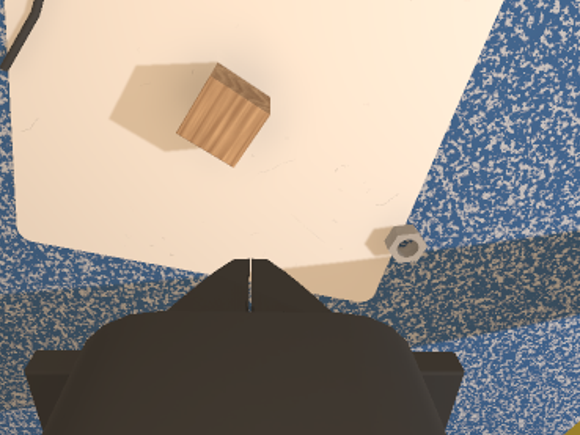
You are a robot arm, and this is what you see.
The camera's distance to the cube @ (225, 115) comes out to 0.25 meters.
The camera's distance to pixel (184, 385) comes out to 0.06 meters.
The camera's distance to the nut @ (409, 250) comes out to 0.35 meters.
